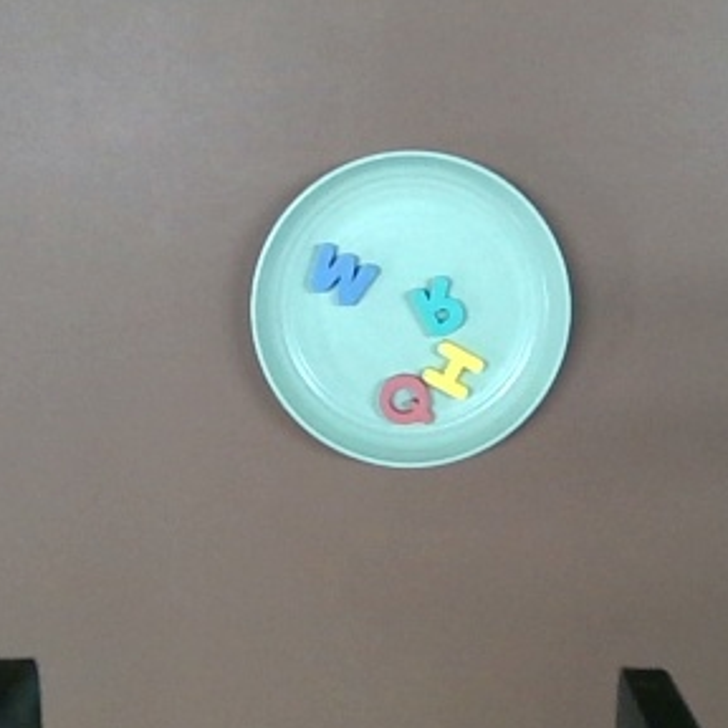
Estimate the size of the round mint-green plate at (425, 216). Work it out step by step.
Physical size: about 19.9 cm
Edges: (251, 309), (570, 309)
Apparent size = 570 - 251 = 319 px
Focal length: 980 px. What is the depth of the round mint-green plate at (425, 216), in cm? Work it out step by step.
Distance from the camera = focal length * physical size / apparent size = 980 * 19.9 / 319 = 61.1 cm
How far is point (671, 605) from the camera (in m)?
0.67
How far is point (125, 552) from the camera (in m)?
0.67
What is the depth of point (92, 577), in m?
0.67
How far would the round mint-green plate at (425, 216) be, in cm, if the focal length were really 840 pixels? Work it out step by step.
Distance from the camera = focal length * physical size / apparent size = 840 * 19.9 / 319 = 52.4 cm
